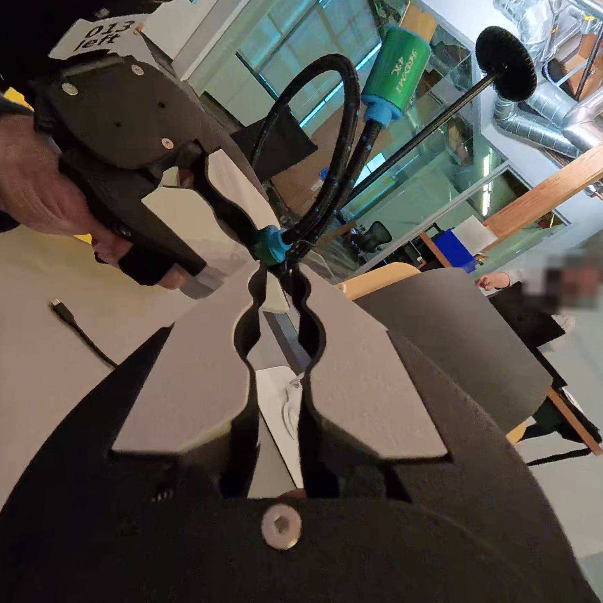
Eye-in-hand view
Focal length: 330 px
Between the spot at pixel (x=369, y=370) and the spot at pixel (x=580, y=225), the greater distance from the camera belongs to the spot at pixel (x=580, y=225).
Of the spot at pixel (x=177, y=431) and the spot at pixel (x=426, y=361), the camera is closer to the spot at pixel (x=177, y=431).
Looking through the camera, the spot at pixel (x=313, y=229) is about six inches away.
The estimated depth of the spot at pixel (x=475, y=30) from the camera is one hundred fourteen inches.
